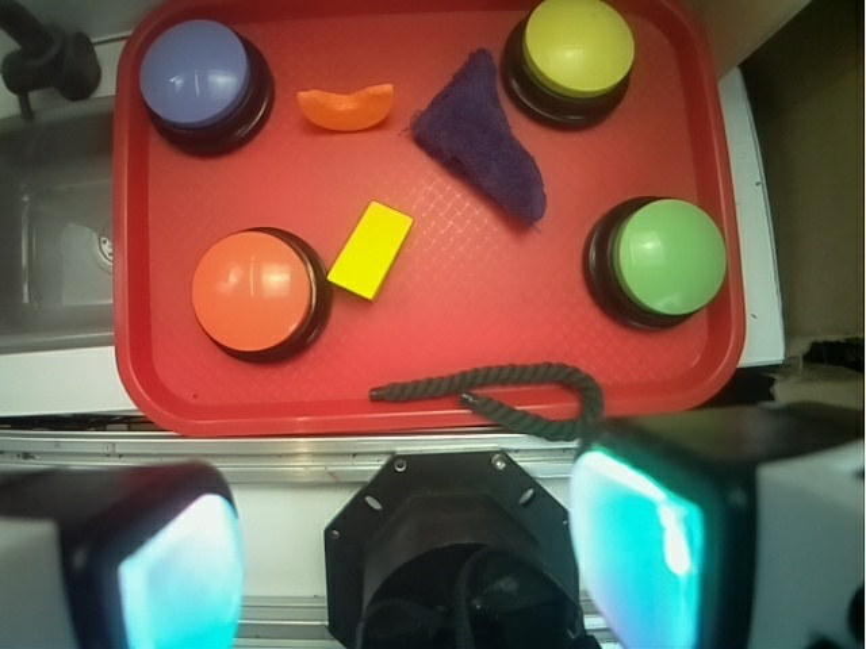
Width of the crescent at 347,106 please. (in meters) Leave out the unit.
0.02
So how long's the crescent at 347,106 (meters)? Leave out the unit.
0.06
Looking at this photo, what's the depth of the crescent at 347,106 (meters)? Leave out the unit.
0.28
